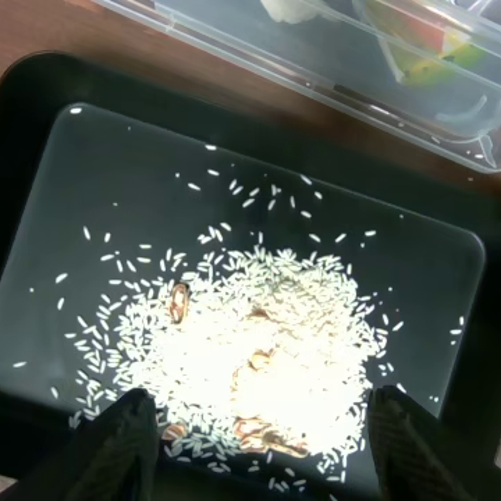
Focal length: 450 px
<question>Q: lateral offset of the black tray located at (92, 132) from the end effector's fingertips.</question>
<answer>The horizontal offset in the image from the tool tip to the black tray located at (92, 132) is 0.087 m left.</answer>
<question>What's the approach-axis offset to the black tray located at (92, 132) from the fingertips?</question>
<answer>Projected onto the approach axis, the distance from the fingertips to the black tray located at (92, 132) comes to 0.171 m.</answer>
